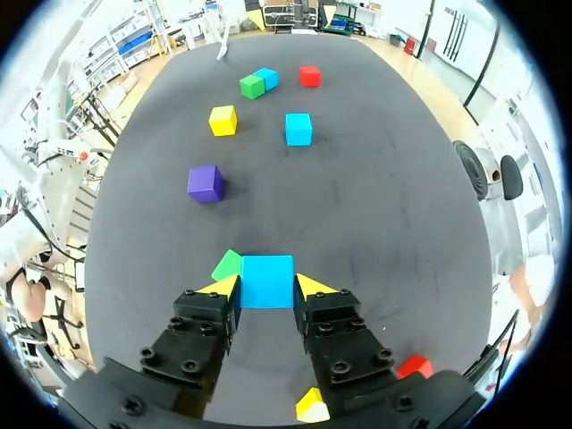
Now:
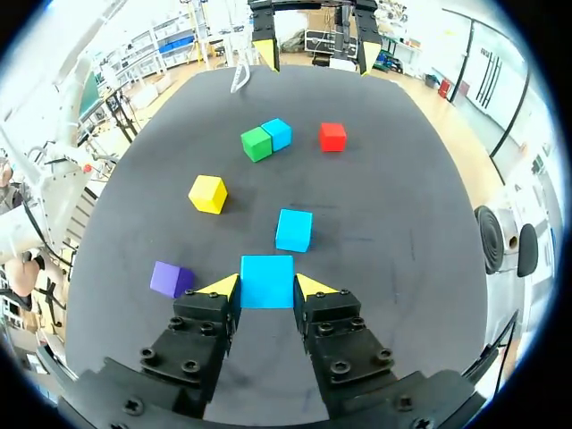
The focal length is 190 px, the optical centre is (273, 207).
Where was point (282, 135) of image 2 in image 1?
[271, 77]
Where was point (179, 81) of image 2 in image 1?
[146, 75]
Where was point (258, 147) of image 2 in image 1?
[255, 86]
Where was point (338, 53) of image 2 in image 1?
[298, 23]
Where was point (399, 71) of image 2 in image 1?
[362, 34]
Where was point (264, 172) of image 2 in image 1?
[262, 103]
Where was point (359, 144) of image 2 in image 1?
[332, 80]
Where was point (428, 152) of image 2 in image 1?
[391, 83]
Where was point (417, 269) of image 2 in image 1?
[401, 155]
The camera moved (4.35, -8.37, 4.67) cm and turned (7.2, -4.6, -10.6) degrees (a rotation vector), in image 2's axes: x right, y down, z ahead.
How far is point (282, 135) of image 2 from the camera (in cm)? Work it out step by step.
In image 1: (271, 77)
Lens distortion: too large to triangulate
Estimated depth ~ 24.2 cm
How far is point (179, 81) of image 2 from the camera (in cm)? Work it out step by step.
In image 1: (146, 75)
Lens distortion: too large to triangulate
Estimated depth ~ 235.4 cm
